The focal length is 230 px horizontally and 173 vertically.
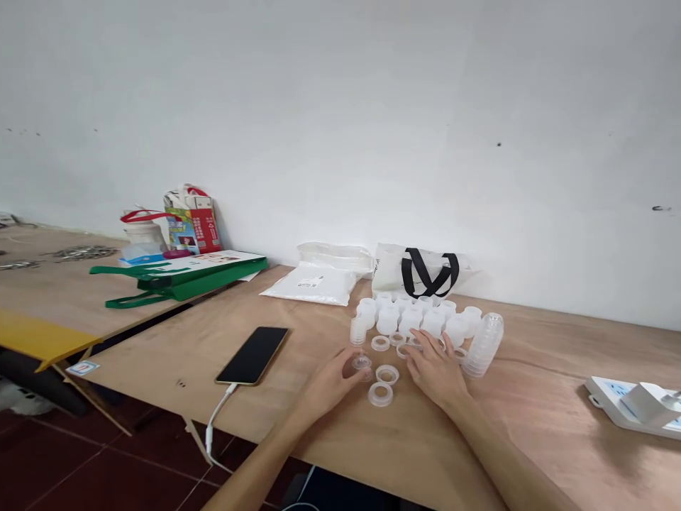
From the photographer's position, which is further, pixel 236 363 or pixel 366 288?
pixel 366 288

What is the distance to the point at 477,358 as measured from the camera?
403 mm

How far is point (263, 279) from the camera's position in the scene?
847 millimetres

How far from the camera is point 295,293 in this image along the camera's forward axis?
0.706m

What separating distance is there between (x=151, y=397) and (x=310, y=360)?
0.274 metres

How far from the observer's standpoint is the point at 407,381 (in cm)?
42.0

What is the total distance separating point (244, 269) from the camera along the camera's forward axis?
0.874 m

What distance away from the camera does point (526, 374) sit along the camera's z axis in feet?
1.379

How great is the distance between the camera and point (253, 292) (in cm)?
75.8

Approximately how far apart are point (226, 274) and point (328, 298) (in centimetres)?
38.3

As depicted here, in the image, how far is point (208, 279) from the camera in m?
0.775

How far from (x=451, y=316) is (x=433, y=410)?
228mm

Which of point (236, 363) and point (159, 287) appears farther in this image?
point (159, 287)

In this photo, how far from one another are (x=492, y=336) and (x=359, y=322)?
0.268 m

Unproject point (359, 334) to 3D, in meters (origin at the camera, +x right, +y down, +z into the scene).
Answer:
(0.045, 0.241, 0.517)

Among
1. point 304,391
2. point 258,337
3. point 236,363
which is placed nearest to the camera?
point 304,391

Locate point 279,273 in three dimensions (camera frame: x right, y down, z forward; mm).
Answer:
(-216, 91, 870)

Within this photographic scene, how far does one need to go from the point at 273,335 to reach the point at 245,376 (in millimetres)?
208

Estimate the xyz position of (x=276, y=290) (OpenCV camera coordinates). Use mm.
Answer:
(-194, 147, 737)

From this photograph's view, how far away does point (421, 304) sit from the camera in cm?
54.4

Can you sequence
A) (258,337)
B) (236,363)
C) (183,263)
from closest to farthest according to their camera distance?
(236,363)
(258,337)
(183,263)

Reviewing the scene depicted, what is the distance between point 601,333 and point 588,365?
200 mm
